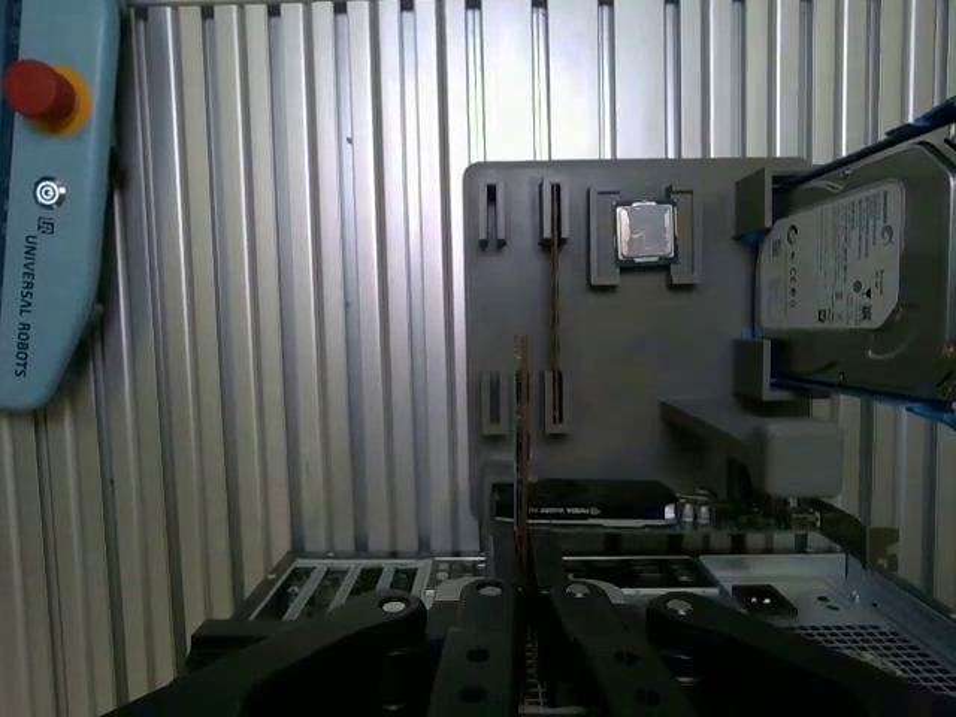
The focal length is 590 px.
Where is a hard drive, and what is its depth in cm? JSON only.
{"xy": [855, 306], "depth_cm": 25.6}
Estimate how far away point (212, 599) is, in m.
0.368
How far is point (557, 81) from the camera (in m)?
0.346
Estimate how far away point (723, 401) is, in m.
0.349
